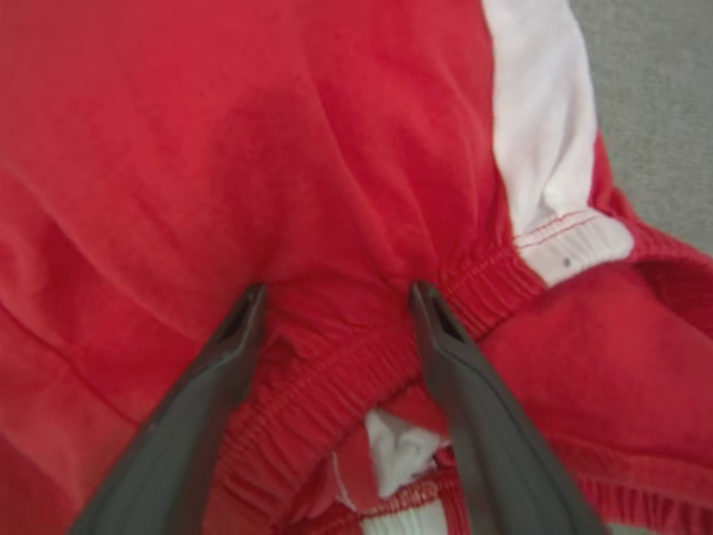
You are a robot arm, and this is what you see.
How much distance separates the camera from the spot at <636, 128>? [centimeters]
11.1 centimeters

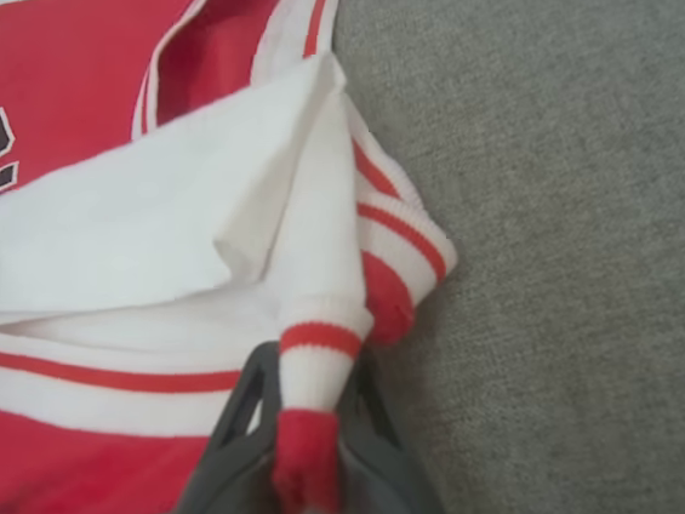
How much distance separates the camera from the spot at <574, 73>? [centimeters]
13.2 centimeters

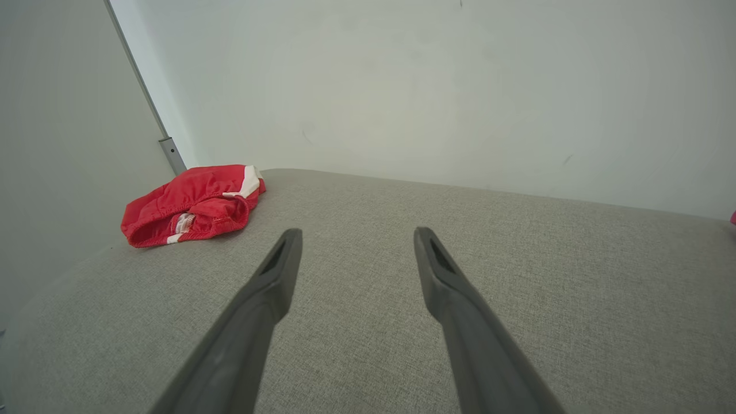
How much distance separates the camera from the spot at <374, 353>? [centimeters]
18.5 centimeters

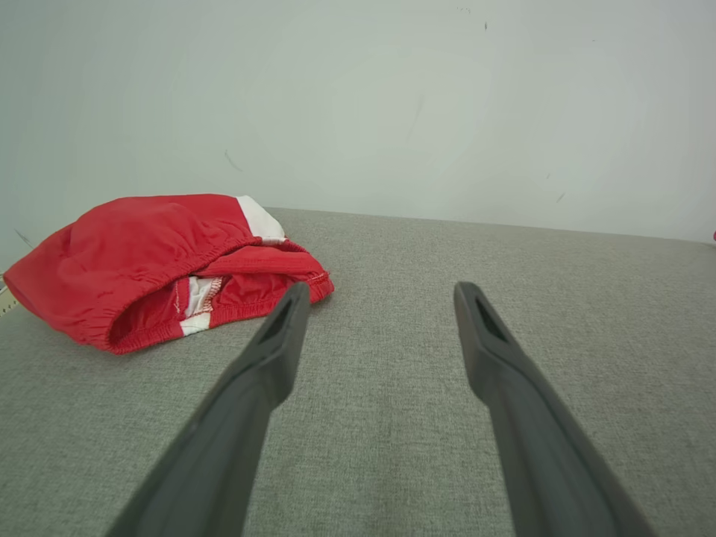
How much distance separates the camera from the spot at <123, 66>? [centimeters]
54.7 centimeters

